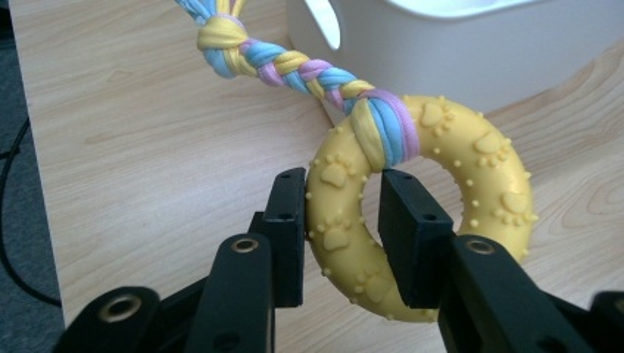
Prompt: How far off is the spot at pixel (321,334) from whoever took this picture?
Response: roughly 22.3 cm

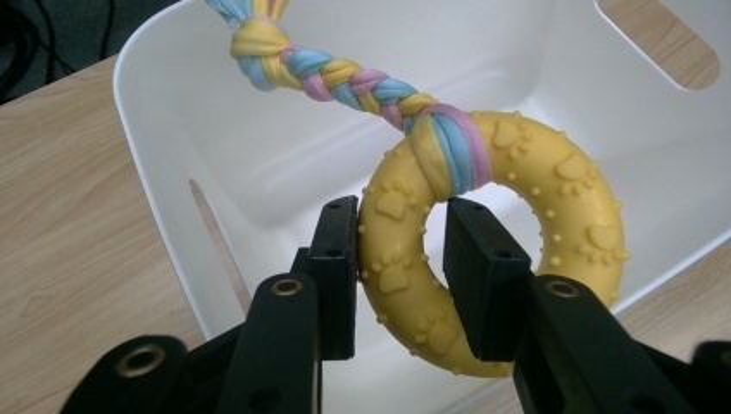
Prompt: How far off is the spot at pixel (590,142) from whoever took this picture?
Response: roughly 27.4 cm

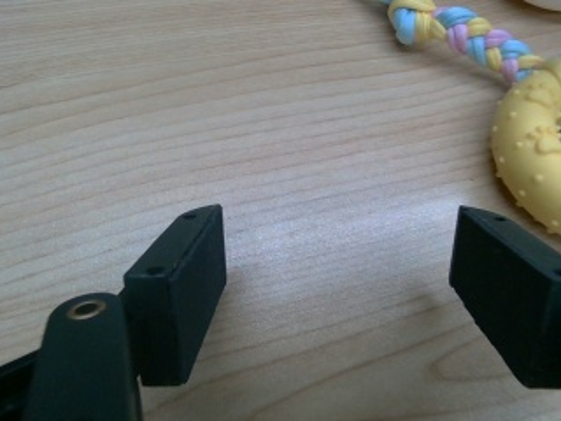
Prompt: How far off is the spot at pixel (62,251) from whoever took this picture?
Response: roughly 11.8 cm

